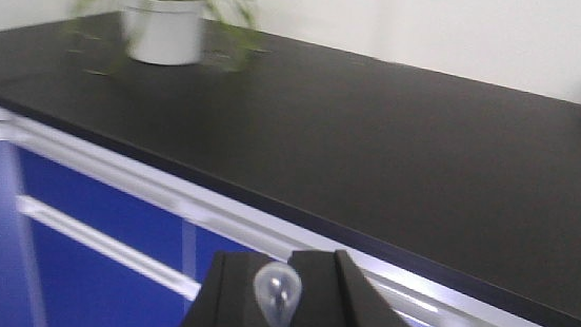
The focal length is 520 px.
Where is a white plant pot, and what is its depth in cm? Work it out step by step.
Position in the image: (163, 31)
Edges: (157, 63), (162, 1)
Apparent size = √((162 − 157)² + (63 − 1)²) = 62 px
Physical size ≈ 11.9 cm
Distance from the camera = focal length × physical size / apparent size = 520 × 11.9 / 62 = 99.8 cm
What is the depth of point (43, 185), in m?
0.889
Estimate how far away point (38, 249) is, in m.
0.959
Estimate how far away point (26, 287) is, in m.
1.004
